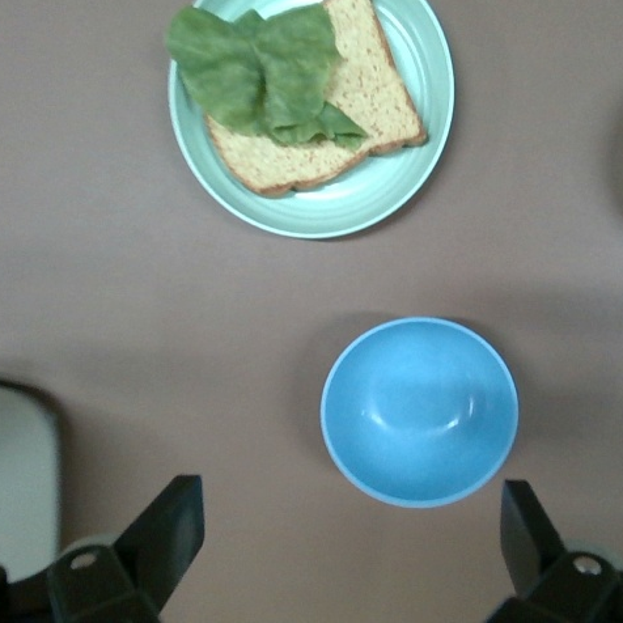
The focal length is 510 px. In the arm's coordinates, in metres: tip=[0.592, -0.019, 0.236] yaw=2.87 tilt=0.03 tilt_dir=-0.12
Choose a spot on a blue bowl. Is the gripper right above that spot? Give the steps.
Blue bowl: pixel (420, 407)
Spot straight below the gripper: (379, 369)
Error right in the image ≈ 0.031 m
Error up in the image ≈ -0.032 m
Image right, in the arm's axes = (cos(yaw), sin(yaw)) = (cos(2.87), sin(2.87)) = (-0.963, 0.268)
Image up, in the arm's axes = (-sin(yaw), cos(yaw)) = (-0.268, -0.963)
Move = error right * image right + error up * image up = 0.031 * (-0.963, 0.268) + (-0.032) * (-0.268, -0.963) = (-0.021, 0.039) m
Goal = tip + move = (0.592, -0.019) + (-0.021, 0.039) = (0.571, 0.020) m
Distance to move = sqrt((-0.021)^2 + 0.039^2) = 0.044 m
Lined up (within 0.02 m)? 0.044 >= 0.02, so no
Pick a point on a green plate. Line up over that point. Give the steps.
Green plate: pixel (373, 190)
Spot straight below the gripper: (379, 369)
Error right in the image ≈ -0.002 m
Error up in the image ≈ 0.134 m
Image right, in the arm's axes = (cos(yaw), sin(yaw)) = (cos(2.87), sin(2.87)) = (-0.963, 0.268)
Image up, in the arm's axes = (-sin(yaw), cos(yaw)) = (-0.268, -0.963)
Move = error right * image right + error up * image up = -0.002 * (-0.963, 0.268) + 0.134 * (-0.268, -0.963) = (-0.034, -0.130) m
Goal = tip + move = (0.592, -0.019) + (-0.034, -0.130) = (0.558, -0.149) m
Distance to move = sqrt((-0.034)^2 + (-0.130)^2) = 0.134 m
Lined up before moving (within 0.02 m)? 0.134 >= 0.02, so no
